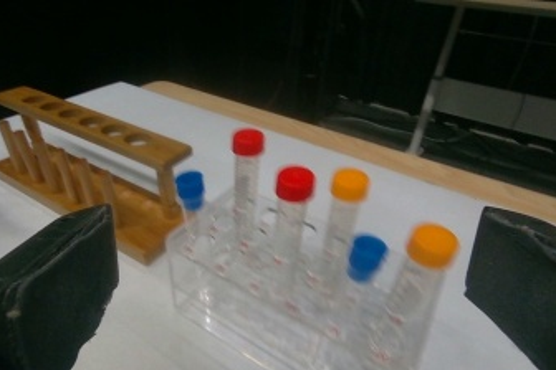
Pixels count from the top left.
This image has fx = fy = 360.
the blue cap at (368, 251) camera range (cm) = 16.0
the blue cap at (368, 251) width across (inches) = 0.5
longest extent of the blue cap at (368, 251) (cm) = 2.2
